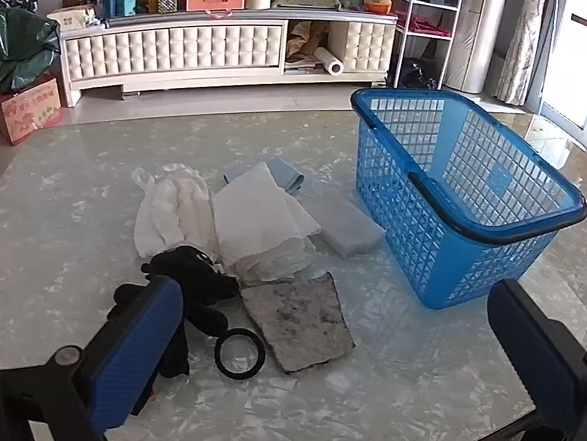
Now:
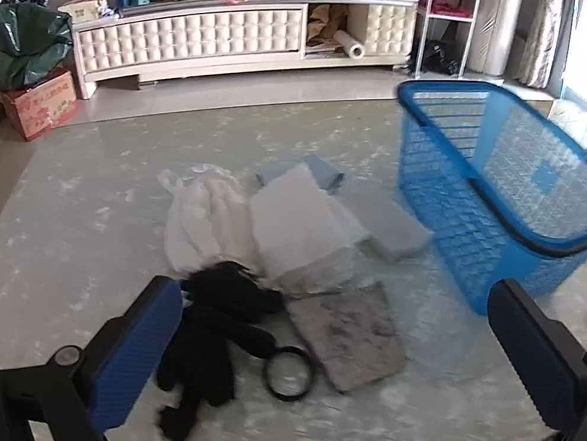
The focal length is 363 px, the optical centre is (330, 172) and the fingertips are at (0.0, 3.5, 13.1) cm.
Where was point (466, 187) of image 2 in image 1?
[410, 182]
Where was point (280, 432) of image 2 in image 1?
[229, 408]
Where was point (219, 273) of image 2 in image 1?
[178, 257]
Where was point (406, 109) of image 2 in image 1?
[360, 114]
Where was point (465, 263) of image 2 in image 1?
[414, 258]
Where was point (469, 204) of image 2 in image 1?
[413, 199]
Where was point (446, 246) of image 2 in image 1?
[397, 243]
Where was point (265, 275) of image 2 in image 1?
[221, 262]
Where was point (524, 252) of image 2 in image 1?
[465, 242]
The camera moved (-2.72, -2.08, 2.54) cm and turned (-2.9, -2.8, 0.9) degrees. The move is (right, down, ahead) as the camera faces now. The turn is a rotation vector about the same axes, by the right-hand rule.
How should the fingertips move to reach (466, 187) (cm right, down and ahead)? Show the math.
In image 1: (410, 182)
Lens distortion: too large to triangulate
Depth by eye ≈ 28.4 cm
Right of the camera ≈ 11.2 cm
Down from the camera ≈ 1.2 cm
From the fingertips = (right, down, depth) - fingertips = (11.2, 1.2, 28.4) - (0.0, 3.5, 13.1) = (11.2, -2.3, 15.3) cm
Between the fingers? no
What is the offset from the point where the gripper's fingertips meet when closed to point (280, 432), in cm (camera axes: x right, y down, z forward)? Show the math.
In image 1: (229, 408)
Lens distortion: too large to triangulate
Depth by eye ≈ 21.6 cm
Right of the camera ≈ -3.7 cm
Down from the camera ≈ 19.2 cm
From the fingertips = (right, down, depth) - fingertips = (-3.7, 19.2, 21.6) - (0.0, 3.5, 13.1) = (-3.7, 15.7, 8.5) cm
Between the fingers? no
